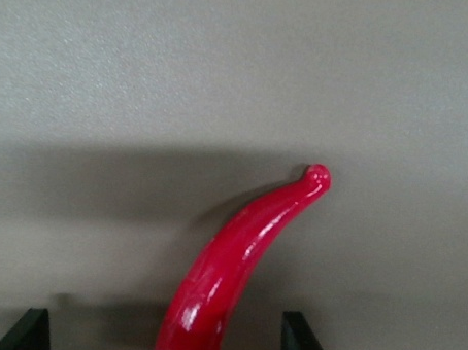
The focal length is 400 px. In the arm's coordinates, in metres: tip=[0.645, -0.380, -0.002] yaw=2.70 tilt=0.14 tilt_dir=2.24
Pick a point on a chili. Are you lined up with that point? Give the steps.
Chili: pixel (220, 287)
Going straight down, the gripper lands at: (166, 318)
Error right in the picture ~ 0.020 m
Error up in the picture ~ 0.019 m
Picture right, in the arm's axes = (cos(yaw), sin(yaw)) = (cos(2.70), sin(2.70)) = (-0.904, 0.427)
Picture up, in the arm's axes = (-sin(yaw), cos(yaw)) = (-0.427, -0.904)
Move = error right * picture right + error up * picture up = 0.020 * (-0.904, 0.427) + 0.019 * (-0.427, -0.904) = (-0.026, -0.009) m
Target = tip + move = (0.645, -0.380) + (-0.026, -0.009) = (0.619, -0.389) m
Length of the move = sqrt((-0.026)**2 + (-0.009)**2) = 0.028 m
Lined up (within 0.02 m)? 0.028 >= 0.02, so no
